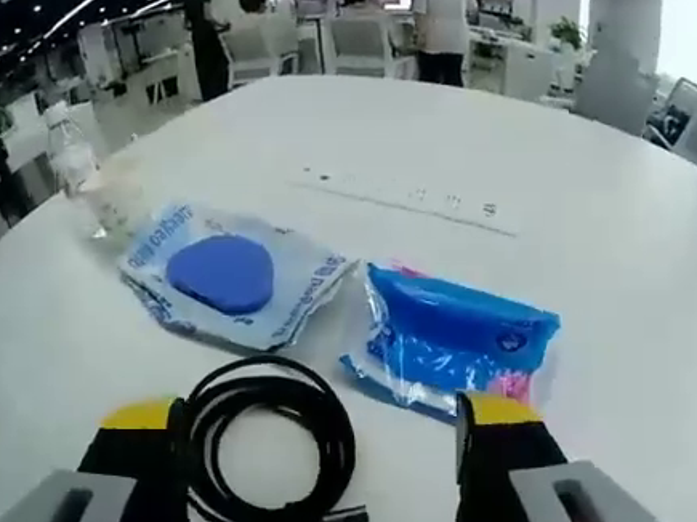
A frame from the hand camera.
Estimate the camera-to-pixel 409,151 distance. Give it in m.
0.466 m
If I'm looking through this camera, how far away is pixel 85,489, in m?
0.046 m
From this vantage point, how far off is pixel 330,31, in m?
1.959 m
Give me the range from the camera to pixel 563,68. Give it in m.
2.012 m
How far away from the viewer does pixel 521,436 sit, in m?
0.075 m
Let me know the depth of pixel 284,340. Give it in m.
0.210 m
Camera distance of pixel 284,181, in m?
0.411 m
